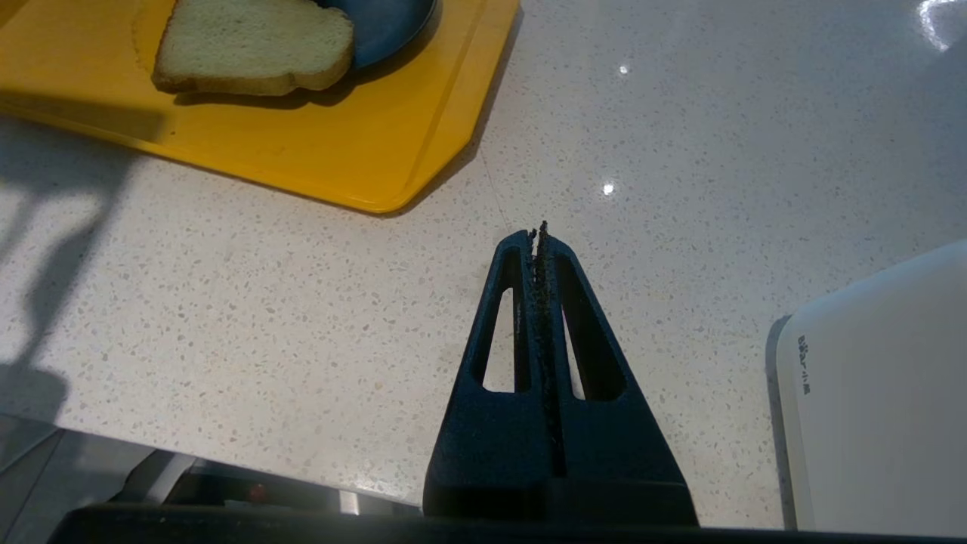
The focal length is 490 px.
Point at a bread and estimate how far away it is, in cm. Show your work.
Location: (243, 46)
Edges: (159, 47), (352, 47)
Apparent span = 352 - 159 = 193 px
Physical span ~ 13.0 cm
Depth = focal length * physical span / apparent span = 490 * 13.0 / 193 = 33.0 cm
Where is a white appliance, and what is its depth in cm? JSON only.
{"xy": [871, 346], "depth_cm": 24.0}
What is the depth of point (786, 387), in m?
0.289
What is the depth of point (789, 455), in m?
0.283
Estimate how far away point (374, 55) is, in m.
0.385
